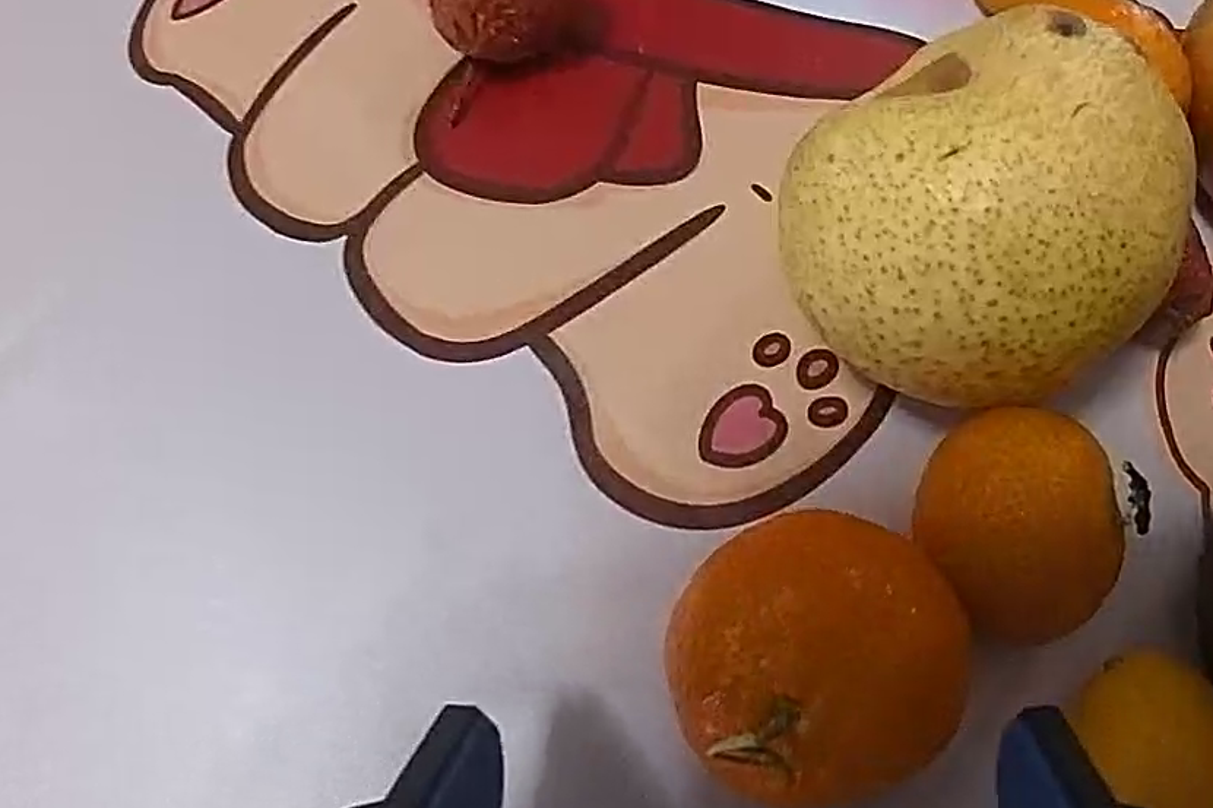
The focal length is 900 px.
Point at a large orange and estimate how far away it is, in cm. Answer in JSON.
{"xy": [814, 656], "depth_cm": 11.7}
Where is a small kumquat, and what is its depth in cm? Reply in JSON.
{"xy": [1158, 740], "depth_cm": 13.5}
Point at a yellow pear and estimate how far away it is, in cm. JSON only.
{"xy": [979, 205], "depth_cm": 11.4}
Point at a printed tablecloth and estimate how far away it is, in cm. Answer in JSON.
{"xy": [161, 455], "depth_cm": 14.3}
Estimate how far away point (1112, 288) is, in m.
0.121
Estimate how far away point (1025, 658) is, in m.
0.160
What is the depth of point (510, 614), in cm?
14.8
